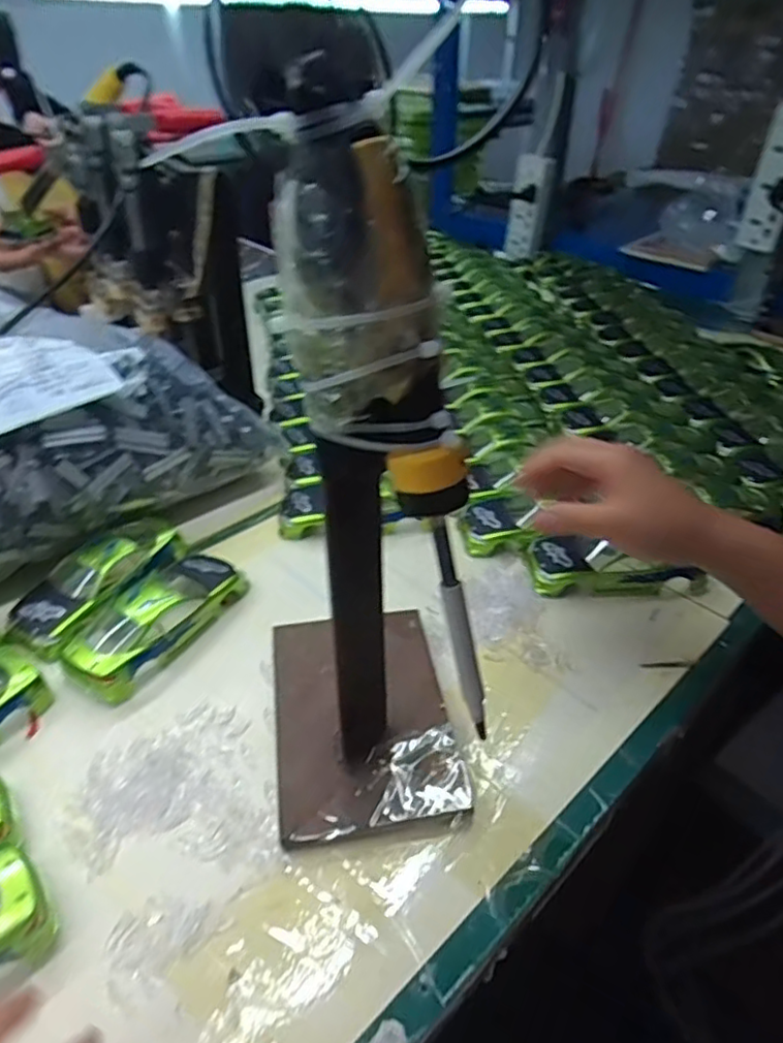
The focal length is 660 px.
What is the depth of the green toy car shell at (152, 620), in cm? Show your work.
Opposite edges: (79, 684), (221, 560)
Actual span: about 12.6 cm
Span in the image = sqrt((221 - 79)^2 + (684 - 560)^2) = 189 px
Depth = focal length * actual span / span in the image = 660 * 12.6 / 189 = 44.0 cm
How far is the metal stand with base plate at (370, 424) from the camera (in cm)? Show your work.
Opposite edges: (375, 132), (379, 827)
Actual span: about 31.9 cm
Span in the image = sqrt((379 - 375)^2 + (827 - 132)^2) = 695 px
Depth = focal length * actual span / span in the image = 660 * 31.9 / 695 = 30.3 cm
